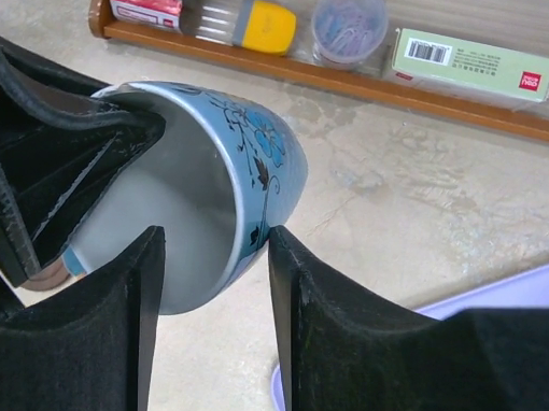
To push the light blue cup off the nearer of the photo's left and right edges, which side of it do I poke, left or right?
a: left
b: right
b
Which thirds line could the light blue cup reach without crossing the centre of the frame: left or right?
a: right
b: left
b
